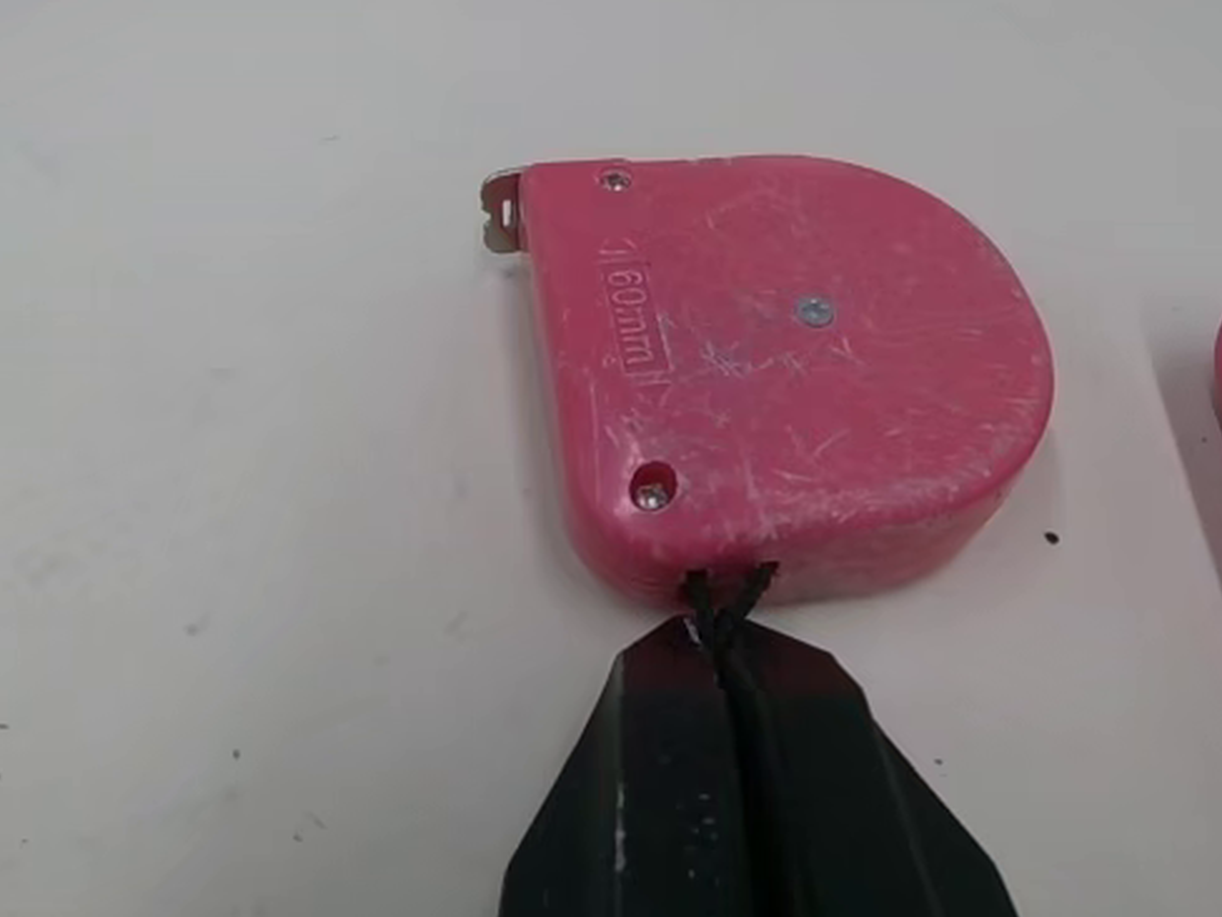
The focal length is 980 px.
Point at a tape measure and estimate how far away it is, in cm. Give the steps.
Location: (800, 407)
Edge pixels: (552, 388), (1050, 359)
Size in pixels = √((1050 − 552)² + (388 − 359)²) = 499 px
Real size ≈ 5.4 cm
Distance from the camera = focal length × real size ÷ size in pixels = 980 × 5.4 ÷ 499 = 10.6 cm
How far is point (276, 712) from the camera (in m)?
0.099
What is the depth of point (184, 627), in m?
0.104
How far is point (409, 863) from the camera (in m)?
0.092
